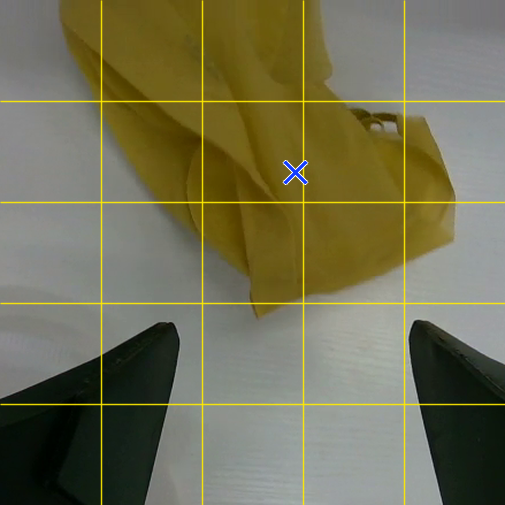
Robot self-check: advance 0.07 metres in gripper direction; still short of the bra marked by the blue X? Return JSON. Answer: {"value": true}
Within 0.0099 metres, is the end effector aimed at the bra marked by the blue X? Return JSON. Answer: {"value": false}
